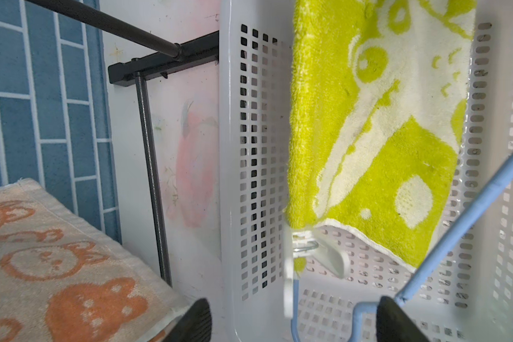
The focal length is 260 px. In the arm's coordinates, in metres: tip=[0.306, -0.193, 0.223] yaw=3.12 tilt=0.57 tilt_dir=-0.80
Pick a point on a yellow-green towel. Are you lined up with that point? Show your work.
Yellow-green towel: at (376, 86)
Where the gripper would land: (365, 199)
Gap right in the picture ≈ 0.010 m
Gap up in the picture ≈ 0.091 m
Picture right, in the arm's axes = (cos(yaw), sin(yaw)) = (cos(3.12), sin(3.12)) = (-1.000, 0.022)
Picture up, in the arm's axes = (-sin(yaw), cos(yaw)) = (-0.022, -1.000)
Move = gap right × picture right + gap up × picture up = 0.010 × (-1.000, 0.022) + 0.091 × (-0.022, -1.000) = (-0.012, -0.091) m
New position = tip + move = (0.306, -0.193) + (-0.012, -0.091) = (0.294, -0.284) m
Distance to move = √((-0.012)² + (-0.091)²) = 0.092 m
Lined up (within 0.02 m)? 0.092 ≥ 0.02, so no
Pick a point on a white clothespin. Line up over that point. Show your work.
White clothespin: at (330, 255)
Where the gripper would land: (365, 199)
Gap right in the picture ≈ -0.043 m
Gap up in the picture ≈ -0.073 m
Picture right, in the arm's axes = (cos(yaw), sin(yaw)) = (cos(3.12), sin(3.12)) = (-1.000, 0.022)
Picture up, in the arm's axes = (-sin(yaw), cos(yaw)) = (-0.022, -1.000)
Move = gap right × picture right + gap up × picture up = -0.043 × (-1.000, 0.022) + (-0.073) × (-0.022, -1.000) = (0.045, 0.072) m
New position = tip + move = (0.306, -0.193) + (0.045, 0.072) = (0.351, -0.121) m
Distance to move = √(0.045² + 0.072²) = 0.085 m
Lined up already (within 0.02 m)? 0.085 ≥ 0.02, so no
